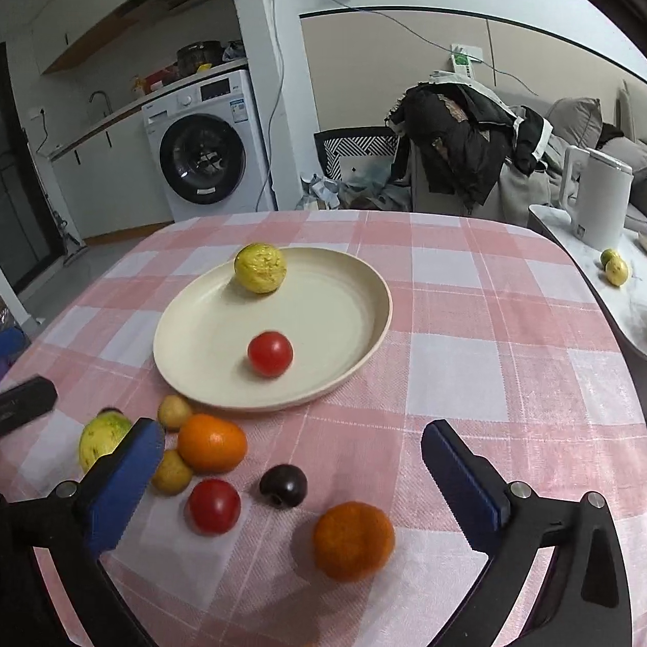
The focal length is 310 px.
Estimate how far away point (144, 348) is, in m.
0.283
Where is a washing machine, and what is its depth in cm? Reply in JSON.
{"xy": [203, 128], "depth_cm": 119.9}
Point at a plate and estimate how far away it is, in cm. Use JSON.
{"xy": [330, 305], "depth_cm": 27.4}
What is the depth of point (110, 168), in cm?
157.6
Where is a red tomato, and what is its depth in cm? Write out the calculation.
Position in the image: (268, 351)
Opposite edges: (254, 337), (286, 369)
Size in pixels = sqrt((286 - 254)**2 + (369 - 337)**2) = 45 px
Actual size ~ 3.2 cm
Depth = focal length * actual size / size in pixels = 310 * 3.2 / 45 = 22.0 cm
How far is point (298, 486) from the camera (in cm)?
13.8
